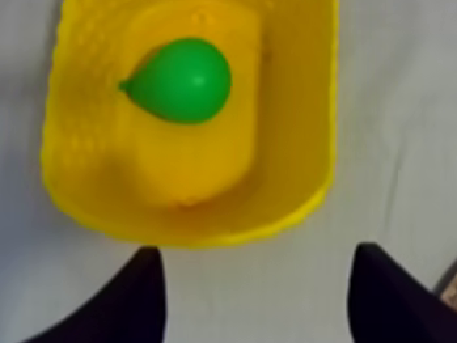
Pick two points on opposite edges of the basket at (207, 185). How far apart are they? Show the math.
Physical span ≈ 18.8 cm
Edge pixels: (50, 81), (334, 85)
Span in pixels = √((334 − 50)² + (85 − 81)²) = 284 px
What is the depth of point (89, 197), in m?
0.333
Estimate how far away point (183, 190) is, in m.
0.424
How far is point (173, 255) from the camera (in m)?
0.428
